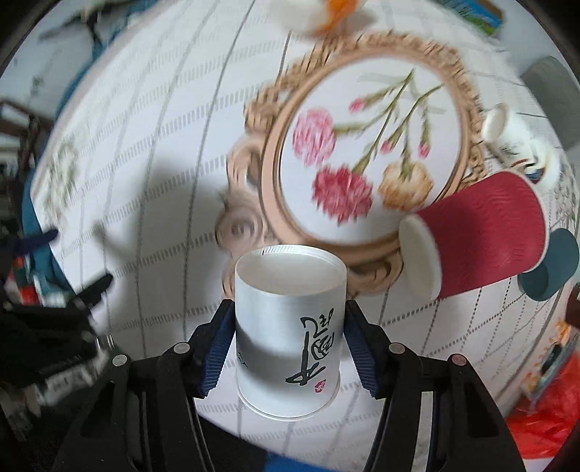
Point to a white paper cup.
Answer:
[288, 326]

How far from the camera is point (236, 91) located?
0.715 ft

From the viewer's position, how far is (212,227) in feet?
0.806

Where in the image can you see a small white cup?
[514, 134]

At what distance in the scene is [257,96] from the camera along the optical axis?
0.207 metres

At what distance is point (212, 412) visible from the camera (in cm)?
26.3

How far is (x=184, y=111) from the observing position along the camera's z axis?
0.230 meters

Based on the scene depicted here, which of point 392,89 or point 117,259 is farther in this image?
point 117,259

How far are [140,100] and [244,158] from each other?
0.242 metres

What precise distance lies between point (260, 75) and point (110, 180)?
0.929 feet

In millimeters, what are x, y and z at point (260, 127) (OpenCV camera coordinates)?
(-31, -130, 210)

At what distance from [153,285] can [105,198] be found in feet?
0.585

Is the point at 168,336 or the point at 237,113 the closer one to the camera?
the point at 237,113

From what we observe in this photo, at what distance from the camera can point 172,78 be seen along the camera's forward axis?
22.4 centimetres

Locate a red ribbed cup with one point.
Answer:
(486, 247)

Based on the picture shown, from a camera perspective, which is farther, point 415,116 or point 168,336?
point 168,336

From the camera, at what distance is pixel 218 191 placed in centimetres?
23.8

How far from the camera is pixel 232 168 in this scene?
22.7 cm

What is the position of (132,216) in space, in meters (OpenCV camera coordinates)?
(-0.229, -0.049, 0.260)

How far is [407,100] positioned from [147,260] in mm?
386
